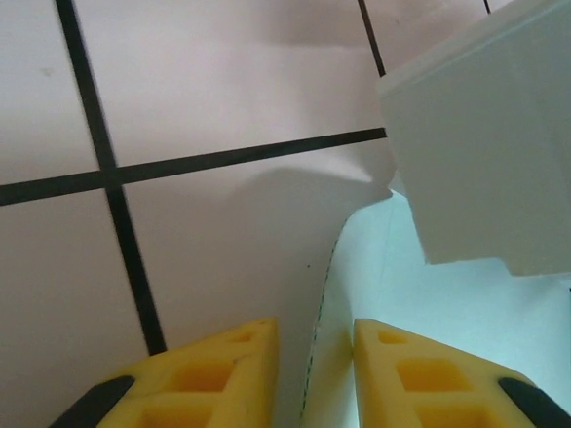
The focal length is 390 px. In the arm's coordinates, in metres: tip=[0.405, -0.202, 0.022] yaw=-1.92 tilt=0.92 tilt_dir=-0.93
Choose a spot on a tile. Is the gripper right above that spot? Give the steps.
Tile: at (44, 136)
Where the gripper would land: (288, 332)
Gap right in the image ~ -0.062 m
Gap up in the image ~ 0.041 m
Image right, in the arm's axes = (cos(yaw), sin(yaw)) = (cos(-1.92), sin(-1.92)) = (-0.342, -0.940)
Image up, in the arm's axes = (-sin(yaw), cos(yaw)) = (0.940, -0.342)
Move = gap right * image right + gap up * image up = -0.062 * (-0.342, -0.940) + 0.041 * (0.940, -0.342) = (0.060, 0.044) m
Target = tip + move = (0.405, -0.202) + (0.060, 0.044) = (0.465, -0.158) m
Distance to move = sqrt(0.060**2 + 0.044**2) = 0.074 m
Lined up (within 0.02 m)? 0.074 >= 0.02, so no
